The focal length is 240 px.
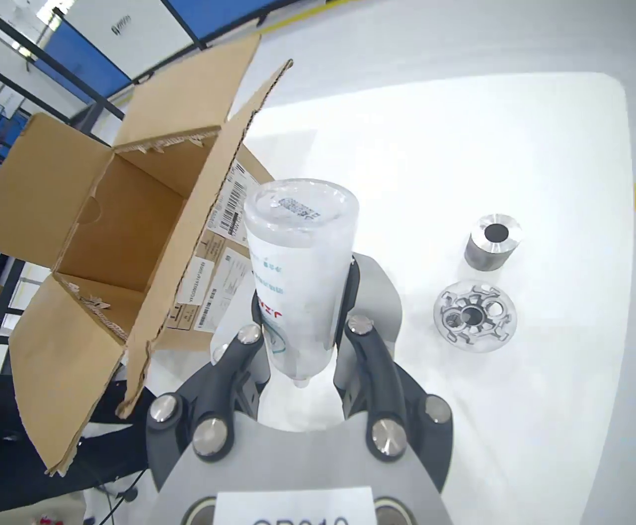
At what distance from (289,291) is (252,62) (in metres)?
2.479

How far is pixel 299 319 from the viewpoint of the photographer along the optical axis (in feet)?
0.305

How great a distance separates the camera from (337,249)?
3.04 inches

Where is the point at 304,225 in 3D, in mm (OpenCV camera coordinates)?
(-2, -10, 72)

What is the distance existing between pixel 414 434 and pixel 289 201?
80 mm

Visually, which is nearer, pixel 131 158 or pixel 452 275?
pixel 452 275

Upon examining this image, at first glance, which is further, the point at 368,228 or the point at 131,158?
the point at 131,158

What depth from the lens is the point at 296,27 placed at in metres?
1.797

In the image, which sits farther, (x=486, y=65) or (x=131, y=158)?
(x=486, y=65)

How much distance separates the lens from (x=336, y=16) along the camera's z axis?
1608 millimetres

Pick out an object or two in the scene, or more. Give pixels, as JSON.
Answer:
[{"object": "clear plastic bottle", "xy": [298, 258]}]

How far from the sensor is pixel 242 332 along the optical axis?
0.088 metres

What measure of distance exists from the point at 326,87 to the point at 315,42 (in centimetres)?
56.2

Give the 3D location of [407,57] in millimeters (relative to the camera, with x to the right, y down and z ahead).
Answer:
(528, -1091, 1203)

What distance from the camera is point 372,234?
0.304 metres

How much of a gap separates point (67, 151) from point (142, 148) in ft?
0.450

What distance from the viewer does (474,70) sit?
100.2cm

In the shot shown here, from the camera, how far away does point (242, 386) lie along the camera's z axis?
78mm
